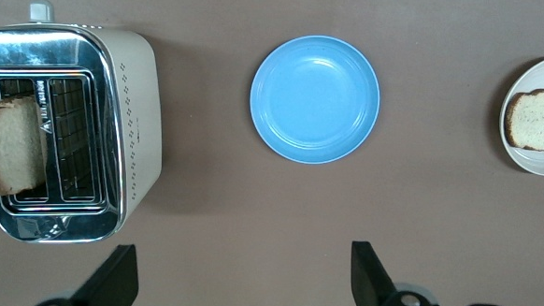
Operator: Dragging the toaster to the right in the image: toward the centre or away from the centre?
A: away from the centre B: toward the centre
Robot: B: toward the centre
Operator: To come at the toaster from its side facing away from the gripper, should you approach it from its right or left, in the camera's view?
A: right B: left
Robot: B: left
